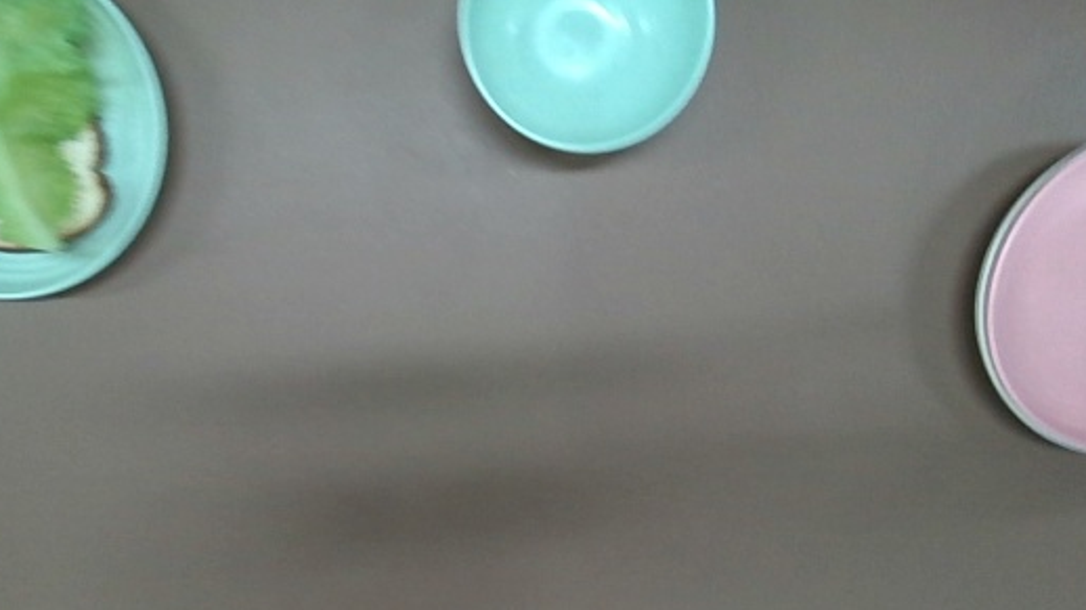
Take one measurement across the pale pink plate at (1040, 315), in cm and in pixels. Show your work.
True span ~ 15.7 cm
Edges: (1043, 177), (1043, 434)
Span in the image = 434 - 177 = 257 px
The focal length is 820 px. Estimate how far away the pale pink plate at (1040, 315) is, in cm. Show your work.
Distance = focal length * true span / span in the image = 820 * 15.7 / 257 = 50.1 cm
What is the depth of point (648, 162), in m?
0.49
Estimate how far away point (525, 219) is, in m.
0.49
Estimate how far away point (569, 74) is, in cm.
47.1
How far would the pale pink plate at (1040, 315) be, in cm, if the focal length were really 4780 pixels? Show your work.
Distance = focal length * true span / span in the image = 4780 * 15.7 / 257 = 292.0 cm
